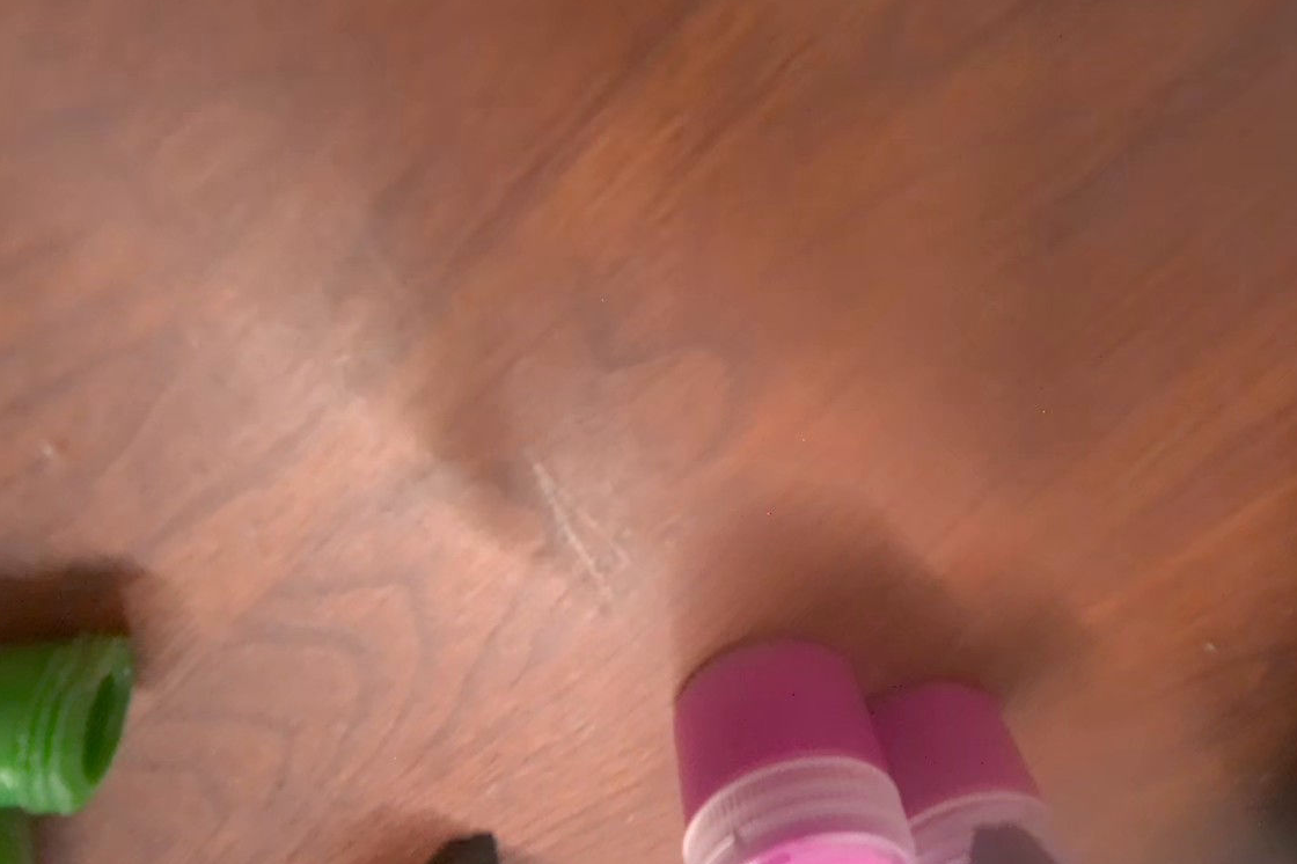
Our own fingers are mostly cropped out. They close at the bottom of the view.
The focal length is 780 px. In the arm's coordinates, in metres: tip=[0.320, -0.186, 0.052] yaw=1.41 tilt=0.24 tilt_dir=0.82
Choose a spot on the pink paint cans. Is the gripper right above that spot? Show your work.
Pink paint cans: at (789, 808)
Spot straight below the gripper: (696, 621)
Offset right in the image ~ 0.009 m
Offset up in the image ~ -0.007 m
Image right, in the arm's axes = (cos(yaw), sin(yaw)) = (cos(1.41), sin(1.41)) = (0.160, 0.987)
Image up, in the arm's axes = (-sin(yaw), cos(yaw)) = (-0.987, 0.160)
Move = offset right * image right + offset up * image up = 0.009 * (0.160, 0.987) + (-0.007) * (-0.987, 0.160) = (0.008, 0.008) m
Goal = tip + move = (0.320, -0.186) + (0.008, 0.008) = (0.328, -0.178) m
Length of the move = sqrt(0.008**2 + 0.008**2) = 0.011 m
Lined up (within 0.02 m)? 0.011 < 0.02, so yes
